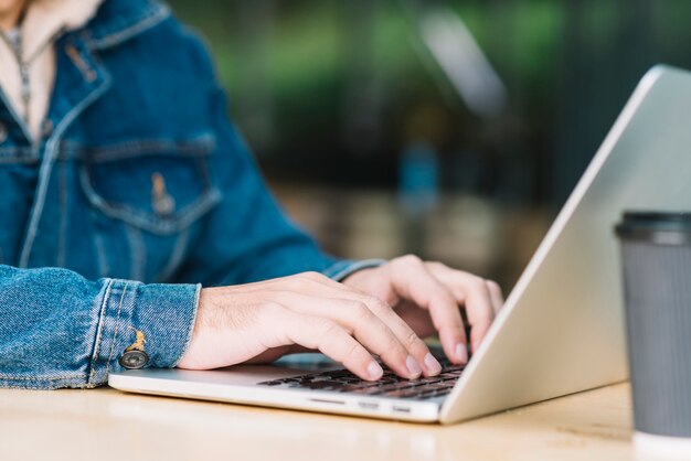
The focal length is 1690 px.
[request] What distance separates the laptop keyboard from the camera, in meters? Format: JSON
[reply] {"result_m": 1.44}
